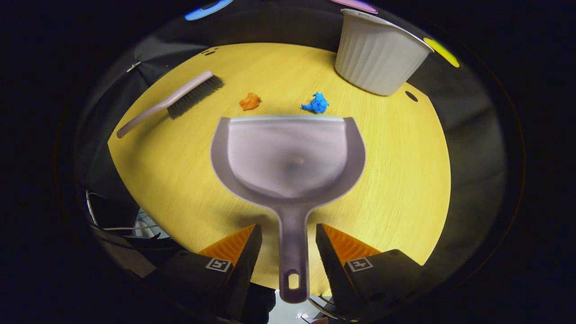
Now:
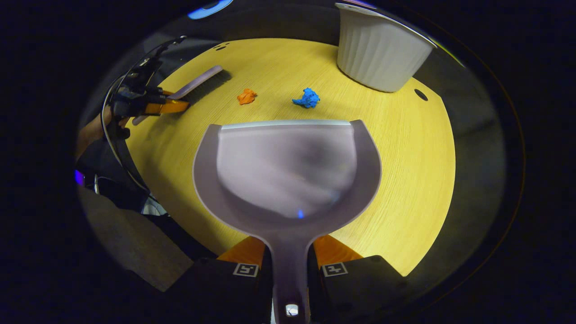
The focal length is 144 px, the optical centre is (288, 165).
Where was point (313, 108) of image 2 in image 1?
[322, 114]
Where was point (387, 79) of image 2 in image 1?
[385, 83]
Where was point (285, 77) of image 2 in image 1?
[287, 82]
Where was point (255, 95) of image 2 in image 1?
[260, 100]
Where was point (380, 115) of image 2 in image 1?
[382, 118]
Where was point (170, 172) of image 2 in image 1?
[167, 190]
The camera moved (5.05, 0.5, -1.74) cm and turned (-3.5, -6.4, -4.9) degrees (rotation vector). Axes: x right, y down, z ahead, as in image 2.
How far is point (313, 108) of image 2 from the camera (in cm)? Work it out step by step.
Match in image 1: (322, 114)
Lens distortion: too large to triangulate
Depth by eye ≈ 24.0 cm
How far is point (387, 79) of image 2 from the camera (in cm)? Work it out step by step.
Match in image 1: (385, 83)
Lens distortion: too large to triangulate
Depth by eye ≈ 19.8 cm
